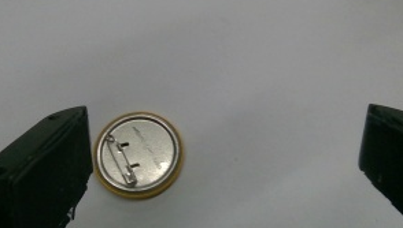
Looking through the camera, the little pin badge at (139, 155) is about 0.148 meters away.
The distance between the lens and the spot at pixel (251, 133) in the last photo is 0.163 meters.
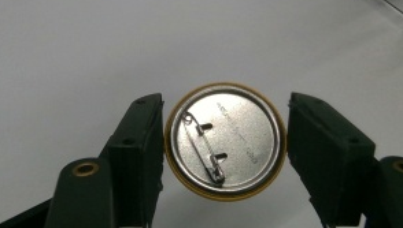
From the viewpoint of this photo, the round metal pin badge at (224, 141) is 0.091 meters away.
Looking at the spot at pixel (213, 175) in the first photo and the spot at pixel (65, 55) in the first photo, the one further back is the spot at pixel (65, 55) in the first photo.
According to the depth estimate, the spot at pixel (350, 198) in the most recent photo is 0.073 meters from the camera.
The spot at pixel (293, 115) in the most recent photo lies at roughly 0.094 meters from the camera.
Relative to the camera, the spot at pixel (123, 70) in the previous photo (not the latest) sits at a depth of 0.173 meters.
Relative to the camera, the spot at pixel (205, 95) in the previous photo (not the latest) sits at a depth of 0.170 meters.
